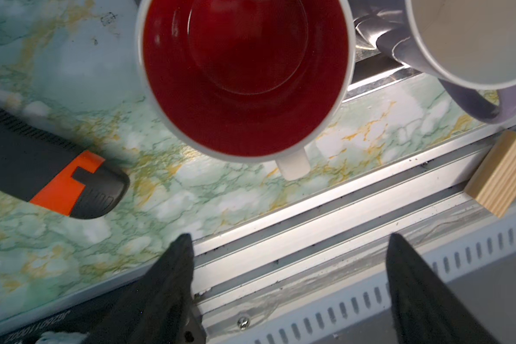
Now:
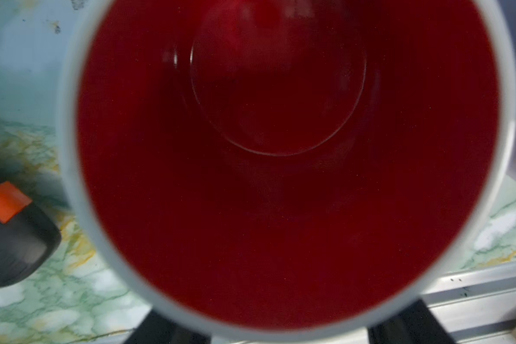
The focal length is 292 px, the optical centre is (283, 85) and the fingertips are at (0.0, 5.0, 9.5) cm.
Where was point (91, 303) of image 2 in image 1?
[158, 228]
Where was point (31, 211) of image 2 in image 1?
[107, 165]
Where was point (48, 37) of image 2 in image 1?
[90, 49]
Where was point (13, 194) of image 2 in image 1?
[93, 156]
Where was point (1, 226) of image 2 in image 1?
[92, 175]
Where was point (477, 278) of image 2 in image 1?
[429, 155]
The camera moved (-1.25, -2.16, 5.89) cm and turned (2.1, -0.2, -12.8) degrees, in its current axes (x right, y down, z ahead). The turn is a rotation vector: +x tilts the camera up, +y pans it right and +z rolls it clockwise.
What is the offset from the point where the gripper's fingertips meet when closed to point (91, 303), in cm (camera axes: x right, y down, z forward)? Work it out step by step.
Match in image 1: (158, 228)
Lens distortion: small
Corrected for the turn = (158, 228) rotated by (-2.1, 0.2, 12.8) degrees = (127, 209)
Parallax in y = 209 − 303 = -94 px
Pixels from centre = 209 − 85 = 124 px
Depth = (focal length × move down − pixels from centre × move ahead) / parallax = (292 × (-2.16) − 124 × 5.89) / (-94) = (-630.72 − 730.36) / (-94) = -1361.08 / (-94) = 14.5 cm
Right of the camera ≈ -9.6 cm
Down from the camera ≈ 10.2 cm
Offset = (right, down, depth) − fingertips = (-9.6, 10.2, 14.5) − (0.0, 5.0, 9.5) = (-9.6, 5.2, 5.0) cm
Would closing now pinch that exact spot? no
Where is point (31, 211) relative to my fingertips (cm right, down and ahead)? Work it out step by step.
Match in image 1: (107, 165)
Lens distortion: small
Corrected for the turn = (107, 165) rotated by (-2.1, 0.2, 12.8) degrees = (92, 135)
Parallax in y = 135 − 211 = -76 px
Pixels from centre = 135 − 85 = 50 px
Depth = (focal length × move down − pixels from centre × move ahead) / parallax = (292 × (-2.16) − 50 × 5.89) / (-76) = (-630.72 − 294.5) / (-76) = -925.22 / (-76) = 12.2 cm
Right of the camera ≈ -10.6 cm
Down from the camera ≈ 5.0 cm
Offset = (right, down, depth) − fingertips = (-10.6, 5.0, 12.2) − (0.0, 5.0, 9.5) = (-10.6, 0.0, 2.7) cm
Would closing now pinch that exact spot? no
